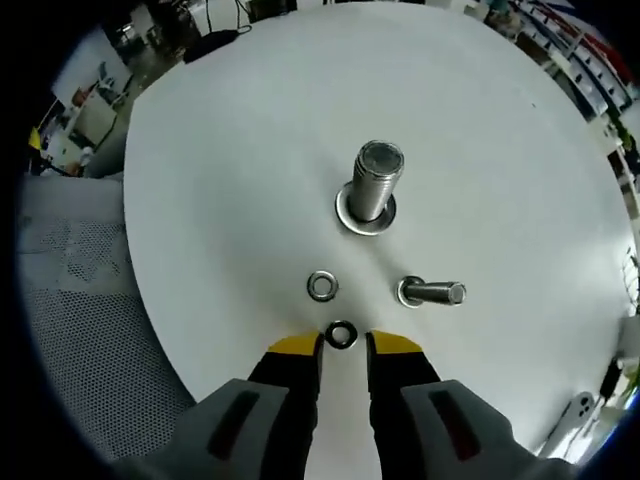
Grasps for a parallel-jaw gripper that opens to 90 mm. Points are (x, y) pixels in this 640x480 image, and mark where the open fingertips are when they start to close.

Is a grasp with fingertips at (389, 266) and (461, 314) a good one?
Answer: Yes

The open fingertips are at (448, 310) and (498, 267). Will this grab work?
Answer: No

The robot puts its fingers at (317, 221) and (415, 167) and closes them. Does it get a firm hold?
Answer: Yes

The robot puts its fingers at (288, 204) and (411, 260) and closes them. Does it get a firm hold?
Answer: No

